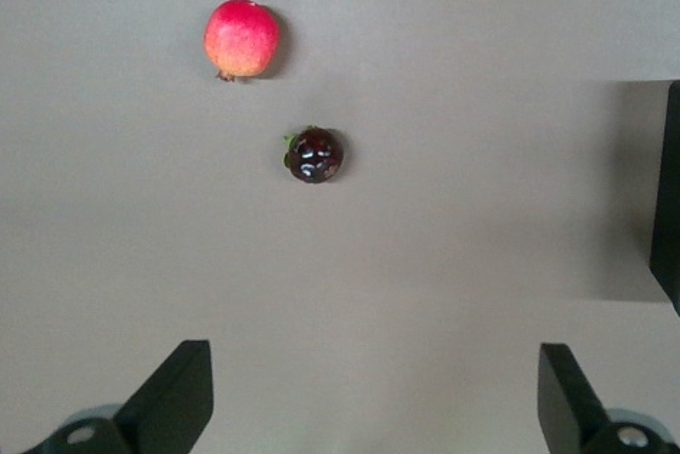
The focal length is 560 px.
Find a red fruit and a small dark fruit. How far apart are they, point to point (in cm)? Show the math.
Red fruit: at (241, 33), depth ≈ 55.3 cm
Small dark fruit: at (314, 155), depth ≈ 58.6 cm
Difference across the image ≈ 13.9 cm
Depth difference = 58.6 − 55.3 = 3.3 cm
Straight-line distance = √(difference across the image² + depth difference²) = √(13.9² + 3.3²) = 14.3 cm
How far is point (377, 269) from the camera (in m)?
0.658
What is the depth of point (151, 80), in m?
0.633
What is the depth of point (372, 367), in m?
0.681
